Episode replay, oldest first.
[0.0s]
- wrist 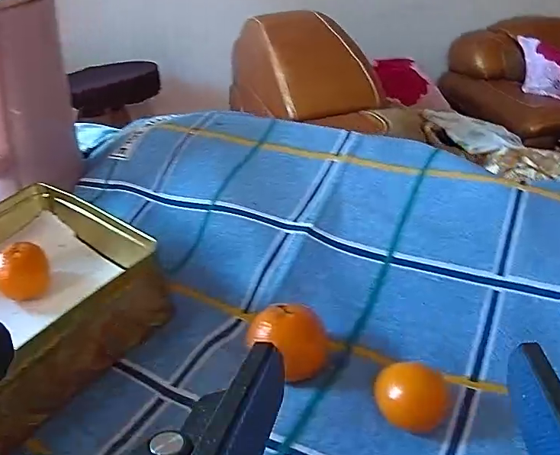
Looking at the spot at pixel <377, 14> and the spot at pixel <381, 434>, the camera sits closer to the spot at pixel <381, 434>.
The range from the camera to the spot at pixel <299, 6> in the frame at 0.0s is 2.31 m.
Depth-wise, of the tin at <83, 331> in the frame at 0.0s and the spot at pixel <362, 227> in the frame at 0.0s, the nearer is the tin at <83, 331> in the frame at 0.0s.
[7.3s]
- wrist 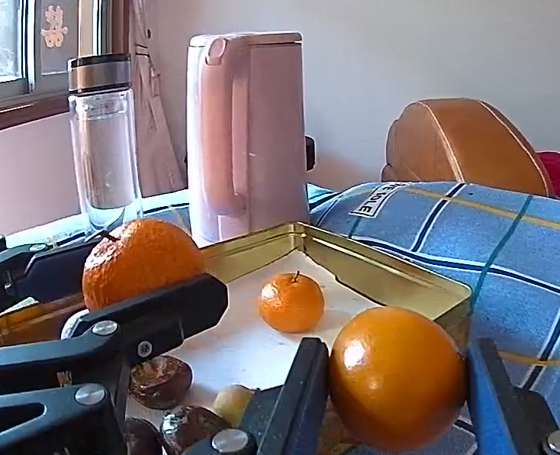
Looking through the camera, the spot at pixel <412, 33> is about 2.27 m away.
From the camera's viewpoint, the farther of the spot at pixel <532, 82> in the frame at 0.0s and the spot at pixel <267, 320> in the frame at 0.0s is the spot at pixel <532, 82> in the frame at 0.0s.
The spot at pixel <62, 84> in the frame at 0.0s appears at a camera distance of 0.46 m.
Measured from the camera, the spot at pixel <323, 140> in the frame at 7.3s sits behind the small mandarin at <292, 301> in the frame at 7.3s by 2.24 m.
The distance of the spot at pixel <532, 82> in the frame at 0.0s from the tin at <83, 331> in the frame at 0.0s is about 2.32 m.
